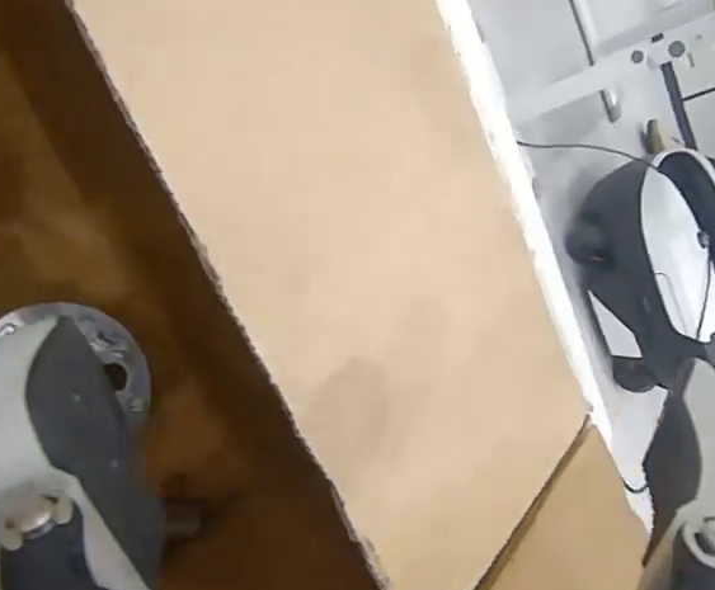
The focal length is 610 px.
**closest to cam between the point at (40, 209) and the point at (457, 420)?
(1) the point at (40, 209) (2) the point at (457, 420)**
2

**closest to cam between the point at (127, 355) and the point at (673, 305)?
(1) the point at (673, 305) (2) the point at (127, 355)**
2

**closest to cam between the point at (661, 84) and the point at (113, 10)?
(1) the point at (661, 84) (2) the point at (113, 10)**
2

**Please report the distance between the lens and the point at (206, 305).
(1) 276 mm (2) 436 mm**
1

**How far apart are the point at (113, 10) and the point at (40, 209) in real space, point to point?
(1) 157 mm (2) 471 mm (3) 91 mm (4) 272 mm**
1

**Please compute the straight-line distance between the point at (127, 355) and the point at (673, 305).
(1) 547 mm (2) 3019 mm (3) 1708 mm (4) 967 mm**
3

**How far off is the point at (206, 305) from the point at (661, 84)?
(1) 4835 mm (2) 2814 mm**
2

